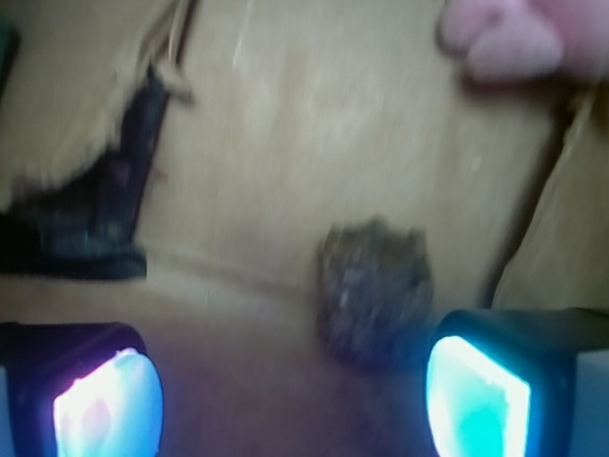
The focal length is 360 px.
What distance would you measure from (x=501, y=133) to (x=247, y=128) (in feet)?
0.23

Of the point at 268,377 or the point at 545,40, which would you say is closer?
the point at 545,40

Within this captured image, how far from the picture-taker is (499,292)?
0.339 feet

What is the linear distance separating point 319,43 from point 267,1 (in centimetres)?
1.8

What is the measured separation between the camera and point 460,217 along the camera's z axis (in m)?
0.10

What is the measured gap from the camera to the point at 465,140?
0.10 m

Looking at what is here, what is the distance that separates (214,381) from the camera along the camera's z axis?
0.339ft

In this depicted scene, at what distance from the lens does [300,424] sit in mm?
105

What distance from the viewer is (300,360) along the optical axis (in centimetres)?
10.4

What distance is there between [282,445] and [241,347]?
0.03m

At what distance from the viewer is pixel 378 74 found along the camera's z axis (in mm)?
96

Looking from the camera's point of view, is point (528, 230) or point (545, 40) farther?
point (528, 230)

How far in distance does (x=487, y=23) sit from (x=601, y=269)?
80 millimetres

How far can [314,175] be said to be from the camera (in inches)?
3.89

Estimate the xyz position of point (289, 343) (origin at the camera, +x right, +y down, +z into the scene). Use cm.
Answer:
(-0.4, 3.3, 10.3)

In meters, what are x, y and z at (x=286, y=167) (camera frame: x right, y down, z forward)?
(-0.005, -0.017, 0.098)

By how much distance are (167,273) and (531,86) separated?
0.379 ft

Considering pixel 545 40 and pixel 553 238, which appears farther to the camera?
pixel 553 238

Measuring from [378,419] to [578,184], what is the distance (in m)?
0.09

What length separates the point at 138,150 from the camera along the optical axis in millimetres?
89

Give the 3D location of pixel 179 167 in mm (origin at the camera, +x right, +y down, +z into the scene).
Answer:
(-35, -17, 96)
